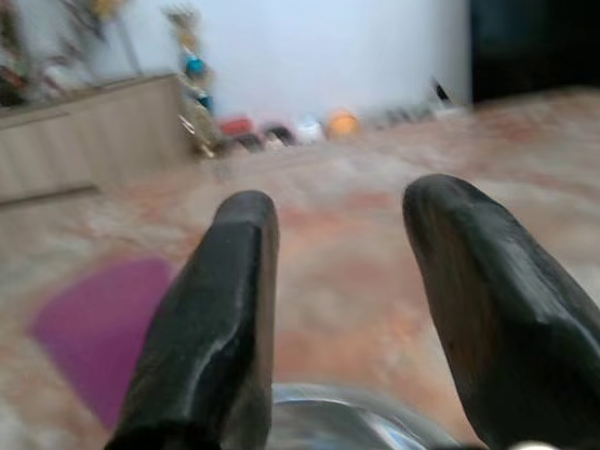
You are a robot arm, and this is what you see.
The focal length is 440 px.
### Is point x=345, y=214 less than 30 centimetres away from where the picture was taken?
No

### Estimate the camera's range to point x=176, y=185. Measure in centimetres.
About 74.6 centimetres

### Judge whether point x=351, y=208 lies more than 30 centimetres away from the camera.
Yes

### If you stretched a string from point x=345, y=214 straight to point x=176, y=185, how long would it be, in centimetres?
About 36.7 centimetres

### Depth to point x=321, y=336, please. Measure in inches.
About 11.9 inches

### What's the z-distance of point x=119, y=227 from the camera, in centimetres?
About 60.7 centimetres

